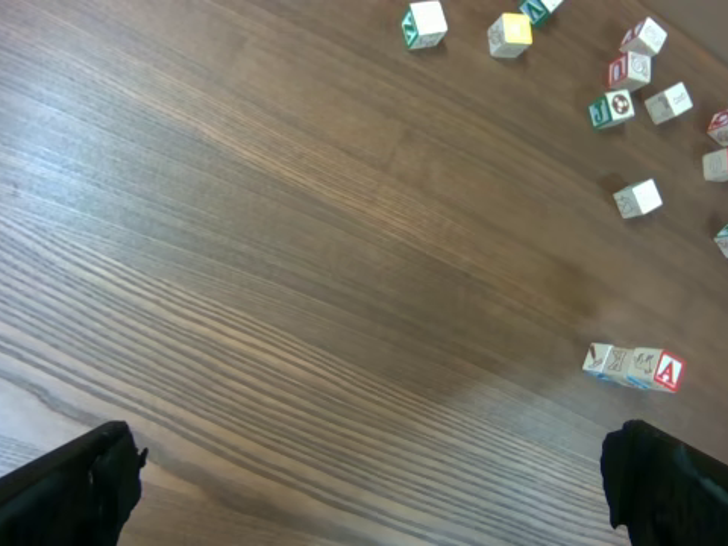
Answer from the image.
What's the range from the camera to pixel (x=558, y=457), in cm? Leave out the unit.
48.4
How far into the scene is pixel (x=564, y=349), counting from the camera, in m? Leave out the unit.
0.496
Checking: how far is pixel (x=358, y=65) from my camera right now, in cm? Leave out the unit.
46.3
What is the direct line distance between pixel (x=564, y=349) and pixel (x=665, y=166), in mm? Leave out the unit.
250
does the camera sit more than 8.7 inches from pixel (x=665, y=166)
yes
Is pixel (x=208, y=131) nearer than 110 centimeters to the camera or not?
yes
